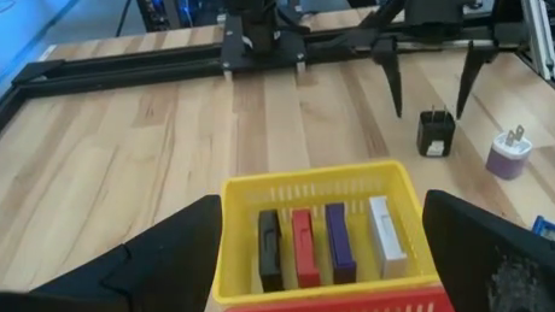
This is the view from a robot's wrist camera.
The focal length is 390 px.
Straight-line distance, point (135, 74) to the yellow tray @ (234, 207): 356 mm.
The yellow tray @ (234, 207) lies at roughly 329 mm from the camera.
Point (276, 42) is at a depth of 570 mm.
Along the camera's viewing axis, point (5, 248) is 382 mm out.
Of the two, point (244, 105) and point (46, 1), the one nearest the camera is point (244, 105).
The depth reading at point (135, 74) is 589 mm.
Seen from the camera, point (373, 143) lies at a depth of 436 mm.
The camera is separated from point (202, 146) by 466 mm.
